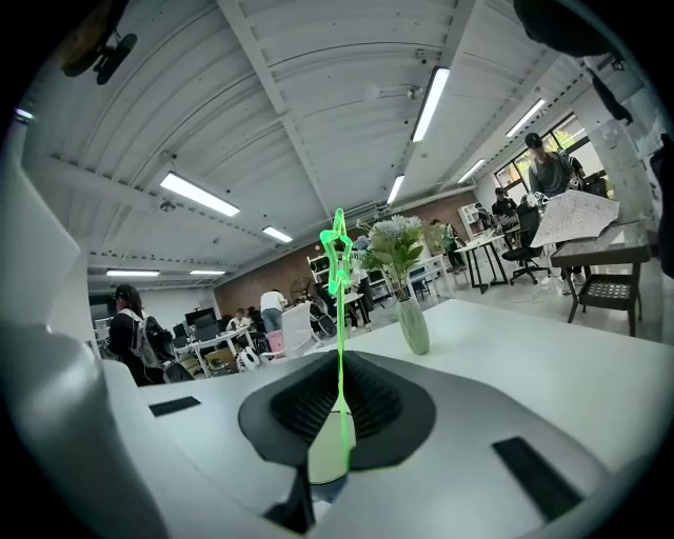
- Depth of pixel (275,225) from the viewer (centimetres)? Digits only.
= 480.2
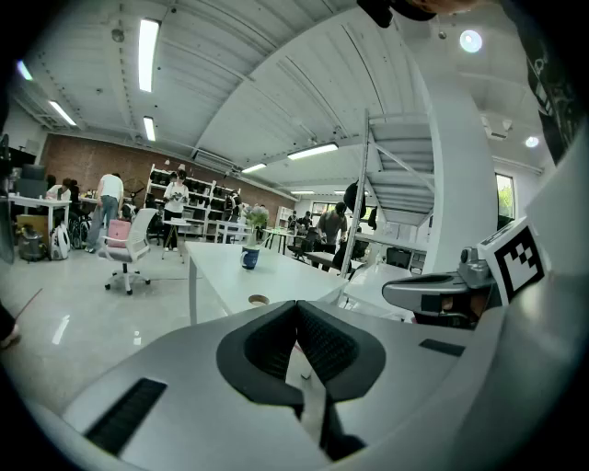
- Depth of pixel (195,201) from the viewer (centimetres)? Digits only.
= 483.8
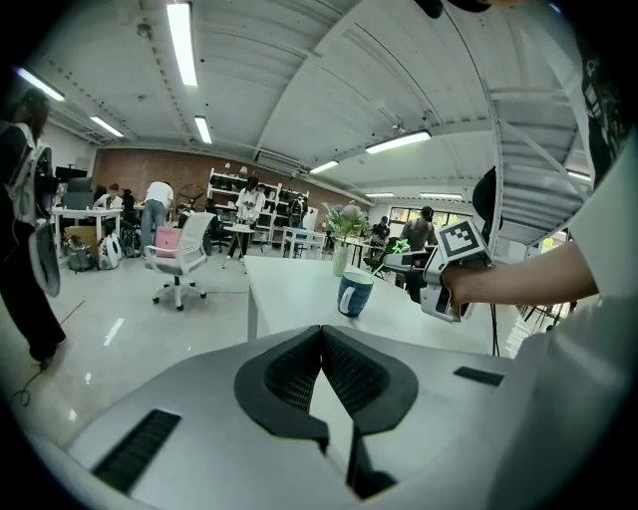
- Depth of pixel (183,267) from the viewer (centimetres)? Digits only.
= 123.0
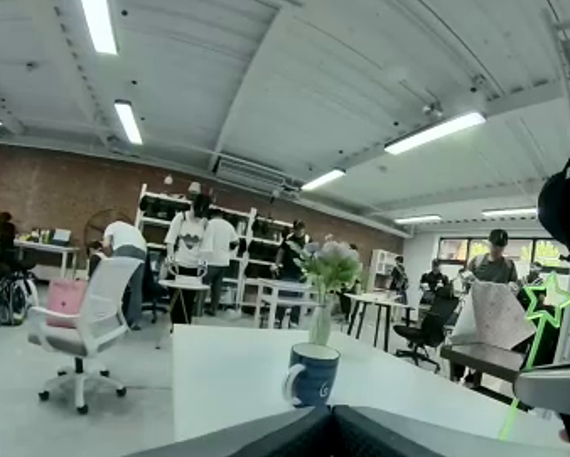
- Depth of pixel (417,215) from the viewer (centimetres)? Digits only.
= 593.3
